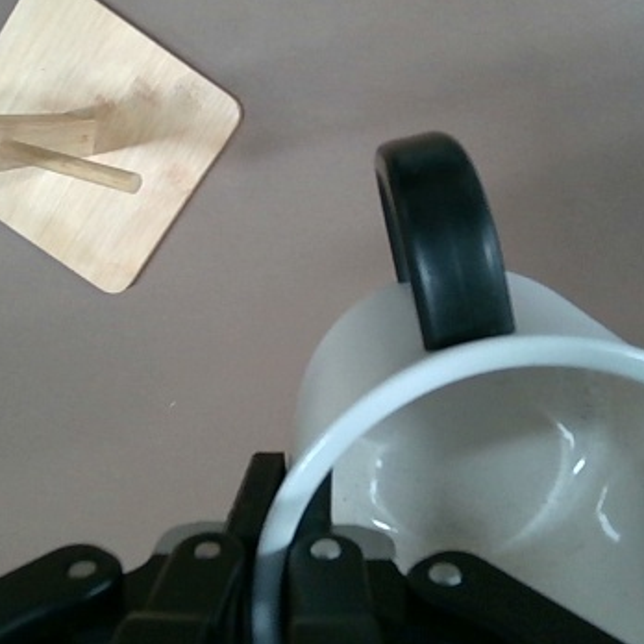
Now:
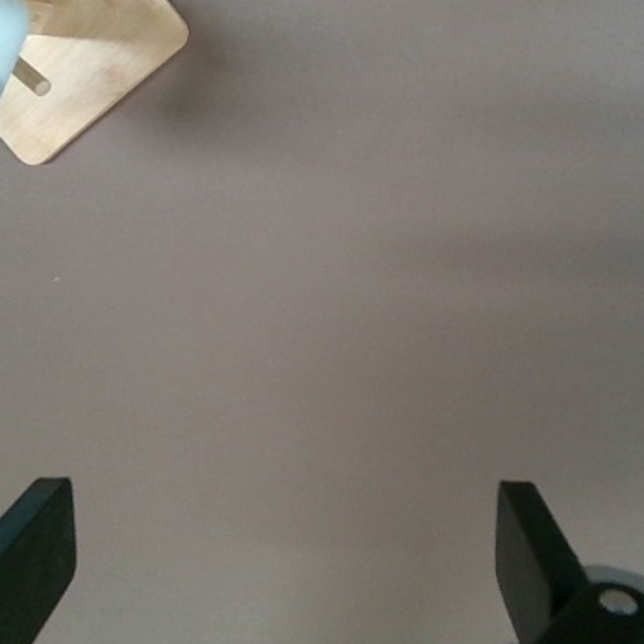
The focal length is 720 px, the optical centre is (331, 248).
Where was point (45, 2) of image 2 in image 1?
[88, 120]
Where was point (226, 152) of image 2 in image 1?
[314, 218]
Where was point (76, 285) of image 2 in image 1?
[195, 404]
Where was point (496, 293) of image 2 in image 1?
[642, 279]
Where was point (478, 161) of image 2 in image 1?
[581, 147]
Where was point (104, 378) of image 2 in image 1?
hidden
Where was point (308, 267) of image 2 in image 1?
hidden
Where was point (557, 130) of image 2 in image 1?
out of view
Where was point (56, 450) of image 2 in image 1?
hidden
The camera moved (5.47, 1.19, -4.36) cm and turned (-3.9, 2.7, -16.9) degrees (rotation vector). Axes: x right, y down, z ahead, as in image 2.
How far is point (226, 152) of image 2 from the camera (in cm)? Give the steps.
In image 1: (314, 218)
Lens distortion: small
Without the rotation = (314, 218) rotated by (3.9, -2.7, 16.9) degrees = (297, 161)
Parallax in x = 297 - 226 = 71 px
Pixels from centre = 297 - 331 = -34 px
Depth = (focal length * move right - pixels from centre * move ahead) / parallax = (720 * 5.47 - (-34) * (-4.36)) / 71 = (3938.4 - 148.24) / 71 = 3790.16 / 71 = 53.4 cm
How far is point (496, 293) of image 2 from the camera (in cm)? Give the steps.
In image 1: (642, 279)
Lens distortion: small
Without the rotation = (642, 279) rotated by (3.9, -2.7, 16.9) degrees = (587, 313)
Parallax in x = 587 - 496 = 91 px
Pixels from centre = 587 - 331 = 256 px
Depth = (focal length * move right - pixels from centre * move ahead) / parallax = (720 * 5.47 - 256 * (-4.36)) / 91 = (3938.4 - (-1116.16)) / 91 = 5054.56 / 91 = 55.5 cm
